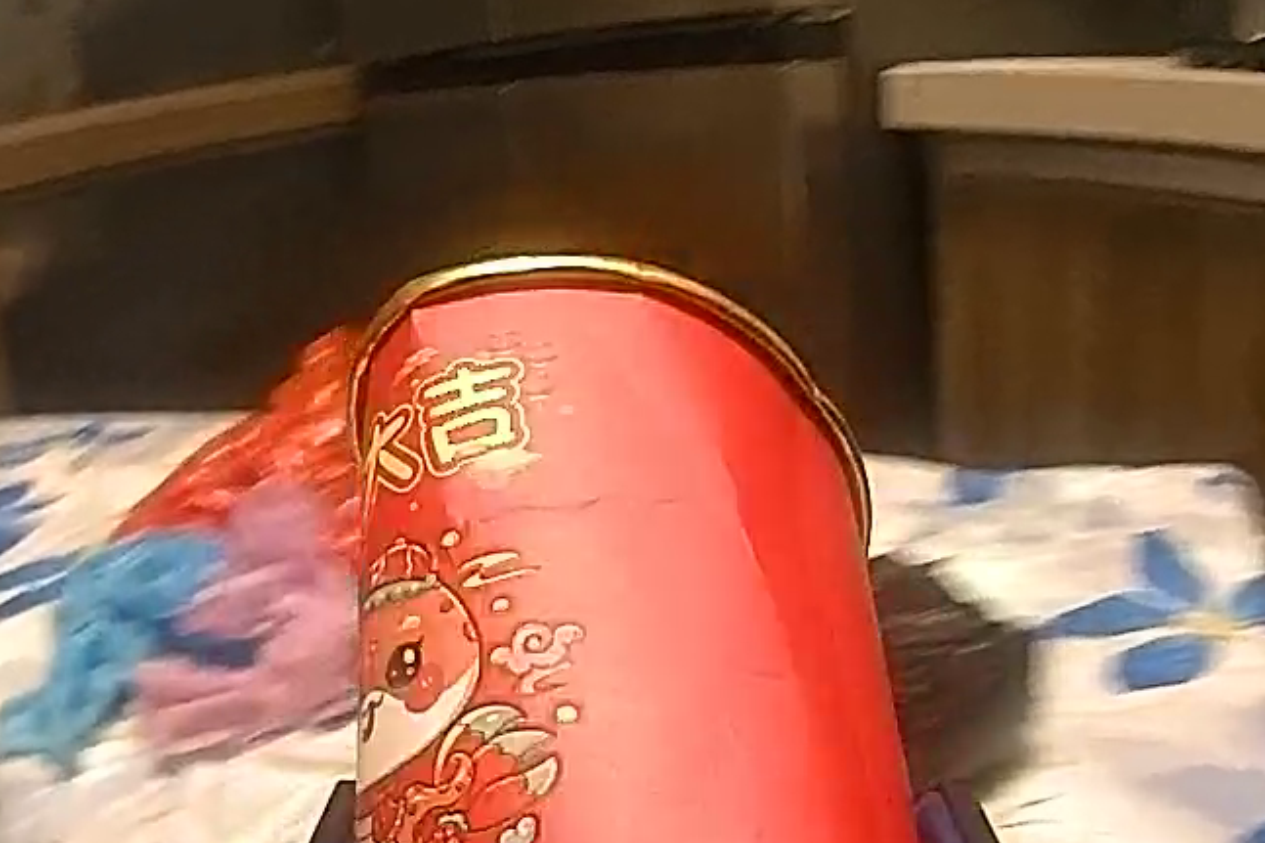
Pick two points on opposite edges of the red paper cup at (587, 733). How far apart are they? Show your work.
Actual size ≈ 4.9 cm
Edge pixels: (361, 736), (896, 731)
Apparent size = √((896 - 361)² + (736 - 731)²) = 535 px
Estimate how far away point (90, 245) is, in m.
1.264
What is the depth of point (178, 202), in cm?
132.7
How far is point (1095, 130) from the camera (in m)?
0.810
